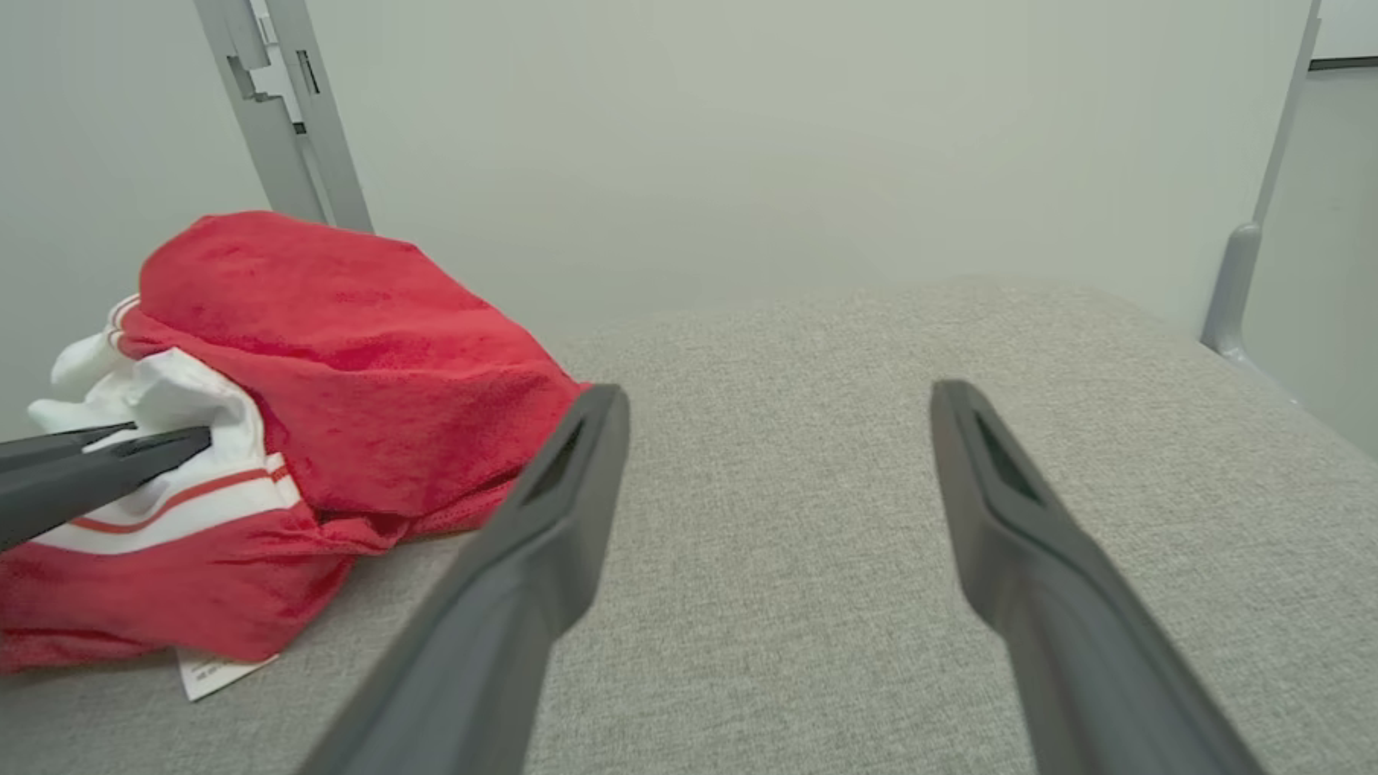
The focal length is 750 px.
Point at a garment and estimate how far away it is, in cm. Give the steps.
Location: (340, 363)
Opposite edges: (104, 662), (416, 248)
Span in pixels = sqrt((416 - 104)^2 + (662 - 248)^2) = 518 px
Real span: about 17.5 cm
Depth = focal length * real span / span in pixels = 750 * 17.5 / 518 = 25.3 cm
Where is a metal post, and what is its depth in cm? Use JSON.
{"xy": [248, 28], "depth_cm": 60.2}
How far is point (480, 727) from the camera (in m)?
0.064
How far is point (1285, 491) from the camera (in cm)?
30.0
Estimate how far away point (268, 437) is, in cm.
24.3
